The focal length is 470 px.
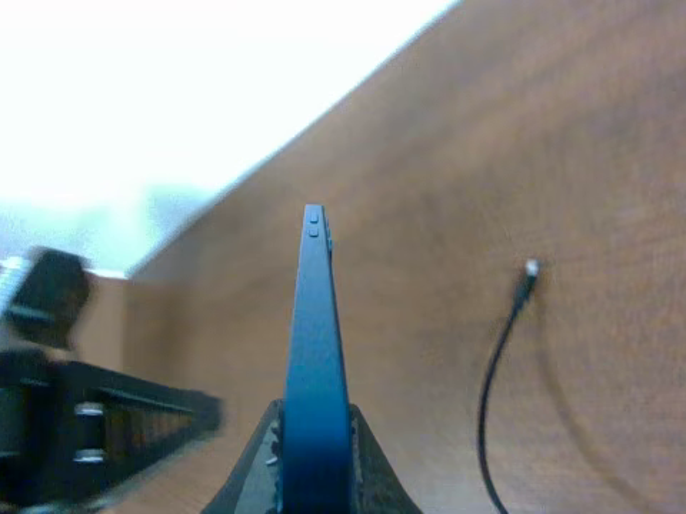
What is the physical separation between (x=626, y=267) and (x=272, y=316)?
1.140ft

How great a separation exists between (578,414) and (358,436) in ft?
0.752

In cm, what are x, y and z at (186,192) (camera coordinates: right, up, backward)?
(-21.6, 8.9, -62.9)

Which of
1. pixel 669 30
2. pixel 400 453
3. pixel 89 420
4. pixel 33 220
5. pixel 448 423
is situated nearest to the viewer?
pixel 89 420

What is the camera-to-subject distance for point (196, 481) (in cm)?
58.3

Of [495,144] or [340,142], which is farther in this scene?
[340,142]

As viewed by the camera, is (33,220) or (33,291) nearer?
(33,291)

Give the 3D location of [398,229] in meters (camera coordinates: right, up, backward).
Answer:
(0.045, 0.023, -0.383)

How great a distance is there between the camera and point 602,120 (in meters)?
0.273

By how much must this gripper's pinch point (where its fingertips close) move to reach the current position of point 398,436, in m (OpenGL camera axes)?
(0.045, -0.100, -0.256)

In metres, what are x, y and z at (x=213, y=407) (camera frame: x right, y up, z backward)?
(-0.067, -0.078, -0.237)

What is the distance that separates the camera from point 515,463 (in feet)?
0.921

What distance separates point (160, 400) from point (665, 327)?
25.2 centimetres

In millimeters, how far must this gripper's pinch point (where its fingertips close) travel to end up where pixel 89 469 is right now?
156

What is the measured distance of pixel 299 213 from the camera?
19.61 inches

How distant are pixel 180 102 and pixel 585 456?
0.443 m

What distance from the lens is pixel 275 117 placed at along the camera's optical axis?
19.46 inches

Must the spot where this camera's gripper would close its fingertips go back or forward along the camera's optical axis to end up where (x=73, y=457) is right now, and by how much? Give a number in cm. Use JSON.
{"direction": "forward", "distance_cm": 9.8}

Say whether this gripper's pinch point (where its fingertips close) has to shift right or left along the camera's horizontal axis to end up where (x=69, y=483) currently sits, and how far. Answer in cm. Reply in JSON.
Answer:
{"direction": "left", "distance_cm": 11.0}

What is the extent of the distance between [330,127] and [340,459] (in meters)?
0.439

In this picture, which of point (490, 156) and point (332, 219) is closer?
point (490, 156)

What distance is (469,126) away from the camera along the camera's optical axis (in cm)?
34.4

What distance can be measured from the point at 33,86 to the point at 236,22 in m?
0.208

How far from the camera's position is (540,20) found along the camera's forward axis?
312 millimetres

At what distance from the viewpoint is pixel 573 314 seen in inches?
10.57

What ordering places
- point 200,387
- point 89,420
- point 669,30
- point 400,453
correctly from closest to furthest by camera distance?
point 89,420, point 669,30, point 400,453, point 200,387

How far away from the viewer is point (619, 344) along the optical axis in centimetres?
24.9
